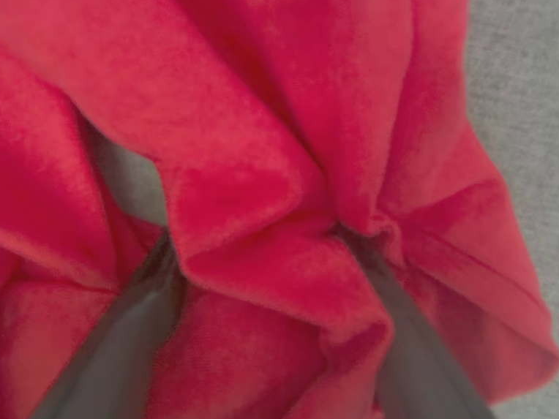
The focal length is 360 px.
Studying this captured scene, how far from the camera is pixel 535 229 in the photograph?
0.270 ft

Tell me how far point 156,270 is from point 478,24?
0.295 feet

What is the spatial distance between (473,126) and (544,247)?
0.03 m

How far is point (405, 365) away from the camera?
0.212 ft

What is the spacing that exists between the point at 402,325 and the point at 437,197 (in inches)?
1.21

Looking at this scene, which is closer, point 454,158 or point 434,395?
point 434,395

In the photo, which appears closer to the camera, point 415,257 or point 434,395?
point 434,395

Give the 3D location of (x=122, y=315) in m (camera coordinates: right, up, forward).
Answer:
(-0.032, -0.021, 0.072)

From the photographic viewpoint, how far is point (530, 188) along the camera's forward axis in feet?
0.26

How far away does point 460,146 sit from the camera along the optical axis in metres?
0.08

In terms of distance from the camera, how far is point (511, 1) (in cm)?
7.1

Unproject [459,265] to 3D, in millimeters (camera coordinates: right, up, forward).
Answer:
(42, -13, 84)

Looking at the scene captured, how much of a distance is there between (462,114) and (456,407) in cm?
5.7

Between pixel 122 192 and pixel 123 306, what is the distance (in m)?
0.03

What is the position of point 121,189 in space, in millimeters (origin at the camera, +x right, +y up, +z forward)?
(-42, 5, 93)

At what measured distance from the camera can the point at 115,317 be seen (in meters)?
0.07

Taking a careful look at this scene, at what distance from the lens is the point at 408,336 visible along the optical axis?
0.07m

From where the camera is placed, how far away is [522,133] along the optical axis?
0.252ft

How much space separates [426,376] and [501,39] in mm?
69

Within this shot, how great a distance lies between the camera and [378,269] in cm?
8.1
